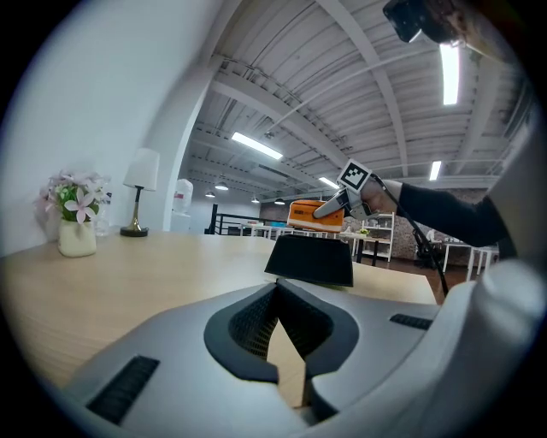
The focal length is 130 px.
Query: Does this frame include the container? Yes or no?
Result: yes
Query: Depth reading at point (366, 116) in cm? Digits only.
Result: 164
Query: What's the camera depth reading for point (236, 118) in cm? Digits only.
Result: 213
